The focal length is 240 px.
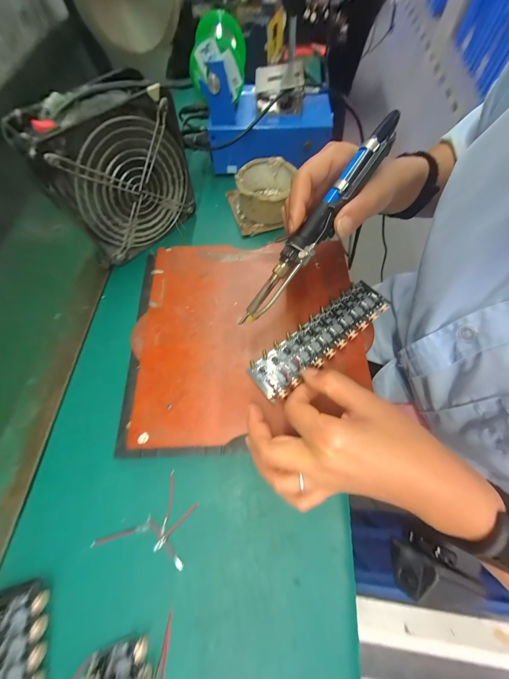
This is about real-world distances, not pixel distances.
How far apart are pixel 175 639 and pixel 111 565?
3.05 inches

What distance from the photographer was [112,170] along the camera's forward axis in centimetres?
24.8

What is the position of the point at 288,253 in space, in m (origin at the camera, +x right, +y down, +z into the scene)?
(0.029, -0.074, 0.206)

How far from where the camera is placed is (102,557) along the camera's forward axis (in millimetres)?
210

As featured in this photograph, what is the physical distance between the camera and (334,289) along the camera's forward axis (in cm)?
26.9

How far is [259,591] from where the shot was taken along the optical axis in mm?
201

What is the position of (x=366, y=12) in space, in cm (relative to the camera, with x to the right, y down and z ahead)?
(35.8, -104.5, 76.4)

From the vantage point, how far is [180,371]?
240mm

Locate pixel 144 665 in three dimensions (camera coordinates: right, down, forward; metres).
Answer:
(-0.084, 0.248, 0.182)

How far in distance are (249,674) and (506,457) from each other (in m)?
0.26

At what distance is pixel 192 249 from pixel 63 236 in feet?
0.82

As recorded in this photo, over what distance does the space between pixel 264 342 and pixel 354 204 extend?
14.7cm

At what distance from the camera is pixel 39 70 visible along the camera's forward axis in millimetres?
486

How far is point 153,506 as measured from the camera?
22.6 cm

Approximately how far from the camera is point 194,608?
19.9 cm

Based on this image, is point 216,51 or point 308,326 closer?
point 308,326

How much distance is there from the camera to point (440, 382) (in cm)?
22.8

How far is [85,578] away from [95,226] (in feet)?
1.11

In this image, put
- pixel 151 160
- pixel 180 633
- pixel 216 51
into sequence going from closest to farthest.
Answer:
pixel 180 633 → pixel 151 160 → pixel 216 51

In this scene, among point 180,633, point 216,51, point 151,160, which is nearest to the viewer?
point 180,633

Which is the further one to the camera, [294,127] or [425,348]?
[294,127]

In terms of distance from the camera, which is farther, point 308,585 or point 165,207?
point 165,207

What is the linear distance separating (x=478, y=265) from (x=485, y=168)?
0.08 m
